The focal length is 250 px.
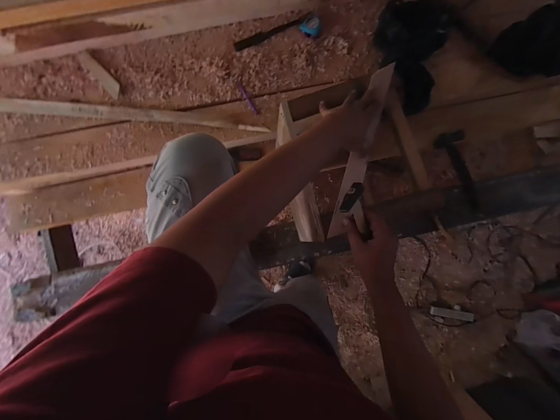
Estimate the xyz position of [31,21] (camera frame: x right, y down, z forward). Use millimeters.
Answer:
(-673, -511, 666)

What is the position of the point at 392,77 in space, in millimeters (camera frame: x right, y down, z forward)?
(244, -288, 534)

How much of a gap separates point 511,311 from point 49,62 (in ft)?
7.534

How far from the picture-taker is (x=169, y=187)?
39.7 cm

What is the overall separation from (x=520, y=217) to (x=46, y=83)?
7.184 feet

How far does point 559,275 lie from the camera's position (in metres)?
1.303

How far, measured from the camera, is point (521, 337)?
127.6cm

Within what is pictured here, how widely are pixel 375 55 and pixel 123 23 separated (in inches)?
30.69

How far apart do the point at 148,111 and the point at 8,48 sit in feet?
1.371

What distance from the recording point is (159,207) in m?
0.404

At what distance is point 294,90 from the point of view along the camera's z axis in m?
0.813

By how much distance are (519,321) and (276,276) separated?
129.8 centimetres

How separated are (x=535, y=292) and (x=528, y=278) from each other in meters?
0.084

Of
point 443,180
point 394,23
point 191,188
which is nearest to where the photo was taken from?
point 191,188

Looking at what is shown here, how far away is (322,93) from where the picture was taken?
1.709ft

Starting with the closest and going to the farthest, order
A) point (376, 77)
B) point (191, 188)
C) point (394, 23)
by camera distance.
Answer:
point (191, 188), point (376, 77), point (394, 23)

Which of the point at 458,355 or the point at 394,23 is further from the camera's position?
the point at 458,355

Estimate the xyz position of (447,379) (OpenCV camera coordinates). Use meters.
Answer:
(0.873, 0.881, 1.280)

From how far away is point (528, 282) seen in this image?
4.275 ft

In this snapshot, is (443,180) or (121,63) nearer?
(121,63)

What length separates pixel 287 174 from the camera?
349mm

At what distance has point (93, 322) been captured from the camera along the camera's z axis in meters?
0.157

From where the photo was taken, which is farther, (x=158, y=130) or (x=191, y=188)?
(x=158, y=130)
